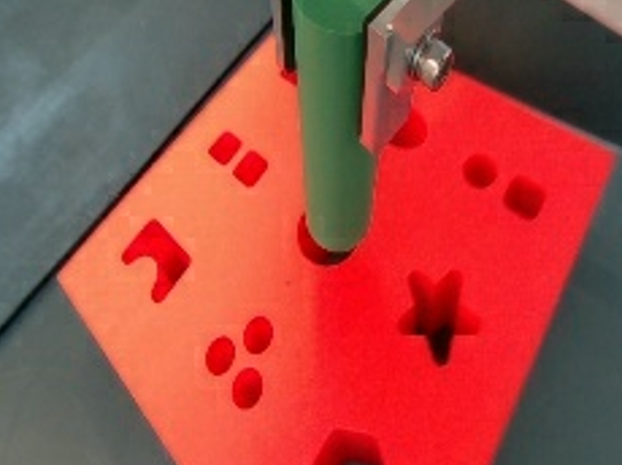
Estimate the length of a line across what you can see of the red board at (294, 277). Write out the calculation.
Real span ≈ 23.3 cm
Edge pixels: (118, 206), (526, 372)
Apparent span = √((526 - 118)² + (372 - 206)²) = 440 px
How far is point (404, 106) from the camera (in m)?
0.127
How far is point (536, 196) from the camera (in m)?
0.222
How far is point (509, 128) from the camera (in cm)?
24.1
